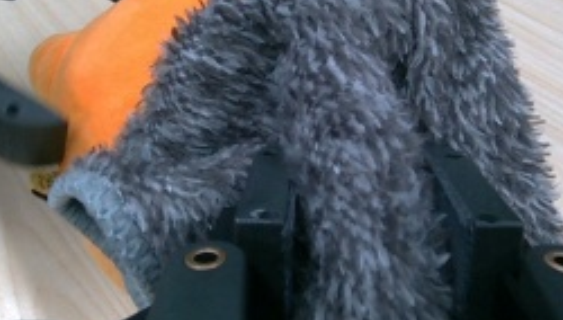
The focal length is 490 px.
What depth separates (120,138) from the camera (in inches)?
4.12

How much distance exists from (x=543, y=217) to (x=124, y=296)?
0.143 metres

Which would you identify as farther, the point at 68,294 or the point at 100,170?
the point at 68,294

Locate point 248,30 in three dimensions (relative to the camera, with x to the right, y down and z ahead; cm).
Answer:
(-0.6, -2.5, 9.4)

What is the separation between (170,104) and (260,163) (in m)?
0.024

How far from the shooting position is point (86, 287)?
185 millimetres

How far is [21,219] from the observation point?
20.8 centimetres

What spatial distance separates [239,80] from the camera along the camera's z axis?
0.314ft

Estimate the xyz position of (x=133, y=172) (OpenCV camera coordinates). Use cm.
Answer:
(-2.8, 0.2, 9.5)

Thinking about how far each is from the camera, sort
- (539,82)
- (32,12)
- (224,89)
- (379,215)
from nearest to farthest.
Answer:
(379,215)
(224,89)
(539,82)
(32,12)

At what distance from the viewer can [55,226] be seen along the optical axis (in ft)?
0.669

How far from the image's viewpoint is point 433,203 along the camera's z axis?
0.081 m

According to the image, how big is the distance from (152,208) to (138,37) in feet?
0.187

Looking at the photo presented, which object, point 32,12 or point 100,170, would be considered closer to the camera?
point 100,170

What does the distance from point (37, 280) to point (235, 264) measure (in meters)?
0.152

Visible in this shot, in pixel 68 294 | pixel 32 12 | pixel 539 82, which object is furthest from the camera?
pixel 32 12

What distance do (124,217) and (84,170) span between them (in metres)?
0.016

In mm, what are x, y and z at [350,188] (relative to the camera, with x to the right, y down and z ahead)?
(11, 4, 77)

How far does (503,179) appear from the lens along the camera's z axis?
0.097m

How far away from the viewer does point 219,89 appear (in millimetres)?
96

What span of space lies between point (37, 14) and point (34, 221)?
0.562 ft

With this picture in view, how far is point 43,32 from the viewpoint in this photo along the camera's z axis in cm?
30.3

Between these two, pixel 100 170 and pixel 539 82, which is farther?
pixel 539 82
